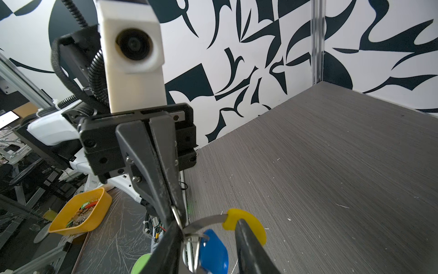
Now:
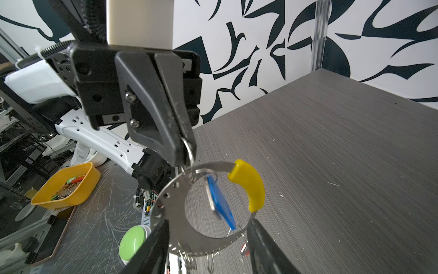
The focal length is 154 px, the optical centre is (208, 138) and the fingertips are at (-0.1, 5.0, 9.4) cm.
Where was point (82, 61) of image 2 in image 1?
[89, 138]
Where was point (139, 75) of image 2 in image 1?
[135, 147]
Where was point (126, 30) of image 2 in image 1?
[125, 97]
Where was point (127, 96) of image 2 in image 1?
[127, 159]
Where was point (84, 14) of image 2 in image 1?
[90, 83]
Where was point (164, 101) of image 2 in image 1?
[156, 170]
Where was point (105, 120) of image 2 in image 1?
[111, 174]
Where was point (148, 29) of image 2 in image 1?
[143, 93]
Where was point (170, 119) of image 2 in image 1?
[162, 188]
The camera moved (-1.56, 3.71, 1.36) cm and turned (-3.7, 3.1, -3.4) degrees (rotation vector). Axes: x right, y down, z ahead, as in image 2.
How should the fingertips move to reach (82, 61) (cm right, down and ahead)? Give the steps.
In image 1: (89, 138)
Lens distortion: small
Corrected for the turn = (89, 138) rotated by (3.7, -3.1, 3.4) degrees = (75, 120)
Disparity in y = 120 - 61 = 59 px
Pixels from centre = 120 - 138 = -18 px
Depth = (focal length × move down - pixels from centre × move ahead) / disparity = (154 × 3.71 - (-18) × 1.36) / 59 = (571.34 - (-24.48)) / 59 = 595.82 / 59 = 10.1 cm
Right of the camera ≈ -8.3 cm
Down from the camera ≈ -4.8 cm
Offset = (right, down, depth) - fingertips = (-8.3, -4.8, 10.1) - (-0.1, 5.0, 9.4) = (-8.2, -9.8, 0.7) cm
Between the fingers? no
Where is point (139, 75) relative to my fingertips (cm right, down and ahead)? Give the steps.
In image 1: (135, 147)
Lens distortion: small, but non-square pixels can throw off triangulation
Depth ≈ 9.7 cm
Right of the camera ≈ -4.4 cm
Down from the camera ≈ -3.7 cm
Offset = (right, down, depth) - fingertips = (-4.4, -3.7, 9.7) - (-0.1, 5.0, 9.4) = (-4.3, -8.7, 0.3) cm
Between the fingers? no
